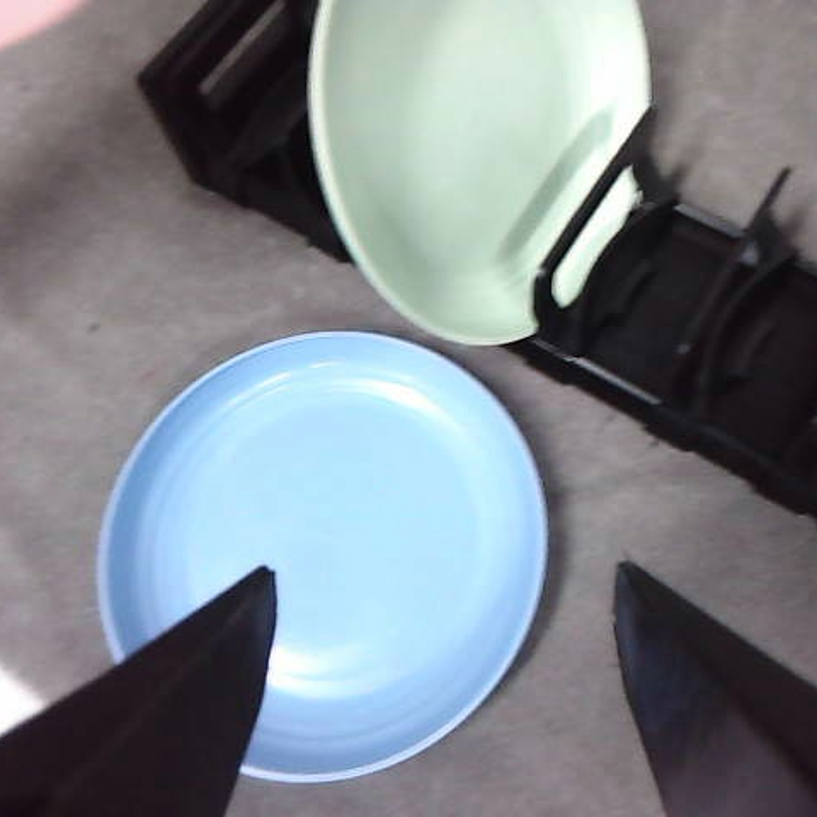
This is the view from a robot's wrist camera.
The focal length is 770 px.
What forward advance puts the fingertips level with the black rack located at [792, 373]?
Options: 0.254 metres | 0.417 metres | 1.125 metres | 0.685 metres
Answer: 0.254 metres
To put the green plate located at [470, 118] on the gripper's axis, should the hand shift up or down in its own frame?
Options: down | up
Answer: up
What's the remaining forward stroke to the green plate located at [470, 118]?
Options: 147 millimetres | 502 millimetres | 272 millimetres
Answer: 272 millimetres
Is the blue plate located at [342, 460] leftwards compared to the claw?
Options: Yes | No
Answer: Yes
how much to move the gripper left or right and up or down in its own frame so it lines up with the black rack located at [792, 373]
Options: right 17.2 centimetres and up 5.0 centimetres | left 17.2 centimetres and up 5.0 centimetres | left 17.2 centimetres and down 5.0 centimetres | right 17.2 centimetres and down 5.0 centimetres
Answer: right 17.2 centimetres and down 5.0 centimetres
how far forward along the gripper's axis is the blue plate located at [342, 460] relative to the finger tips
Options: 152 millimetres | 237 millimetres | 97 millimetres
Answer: 237 millimetres
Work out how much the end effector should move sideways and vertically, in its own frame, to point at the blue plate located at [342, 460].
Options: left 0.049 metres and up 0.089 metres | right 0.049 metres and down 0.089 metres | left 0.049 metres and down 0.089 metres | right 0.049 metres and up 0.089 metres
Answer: left 0.049 metres and down 0.089 metres
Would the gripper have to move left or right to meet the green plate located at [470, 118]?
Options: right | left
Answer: right
